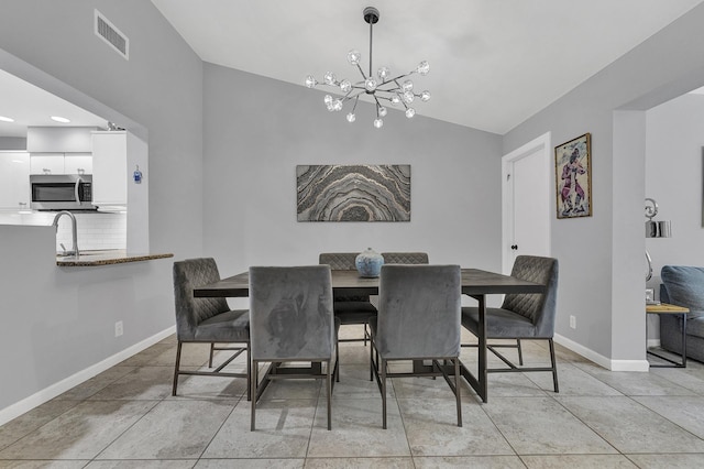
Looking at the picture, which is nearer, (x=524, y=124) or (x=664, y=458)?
(x=664, y=458)

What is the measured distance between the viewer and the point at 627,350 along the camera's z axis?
8.77ft

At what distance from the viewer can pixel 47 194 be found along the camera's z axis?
397 centimetres

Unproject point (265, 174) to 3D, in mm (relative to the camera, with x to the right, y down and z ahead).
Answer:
(-1119, -777, 4359)

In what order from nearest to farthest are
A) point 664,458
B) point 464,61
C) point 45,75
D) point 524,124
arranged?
point 664,458 < point 45,75 < point 464,61 < point 524,124

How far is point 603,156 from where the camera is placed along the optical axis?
8.98 feet

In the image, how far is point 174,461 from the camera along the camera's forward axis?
5.32ft

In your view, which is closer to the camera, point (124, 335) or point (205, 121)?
point (124, 335)

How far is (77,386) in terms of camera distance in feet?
7.88

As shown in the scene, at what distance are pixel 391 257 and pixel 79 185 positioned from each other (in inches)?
142

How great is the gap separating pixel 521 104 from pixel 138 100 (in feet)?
12.4

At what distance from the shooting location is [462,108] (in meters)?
3.97

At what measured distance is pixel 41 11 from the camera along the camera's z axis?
209 cm

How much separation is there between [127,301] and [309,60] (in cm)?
306

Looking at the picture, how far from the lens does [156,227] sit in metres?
3.36

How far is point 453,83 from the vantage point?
3.52m

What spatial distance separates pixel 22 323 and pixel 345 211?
10.2 feet

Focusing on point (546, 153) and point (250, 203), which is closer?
point (546, 153)

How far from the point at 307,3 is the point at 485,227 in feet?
10.6

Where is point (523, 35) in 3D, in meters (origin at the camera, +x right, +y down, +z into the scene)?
(1.35, -1.56, 2.65)

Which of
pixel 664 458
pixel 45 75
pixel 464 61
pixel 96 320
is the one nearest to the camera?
pixel 664 458

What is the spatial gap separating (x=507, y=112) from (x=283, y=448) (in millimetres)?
3857

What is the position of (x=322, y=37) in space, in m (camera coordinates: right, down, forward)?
(-0.29, -1.93, 3.30)
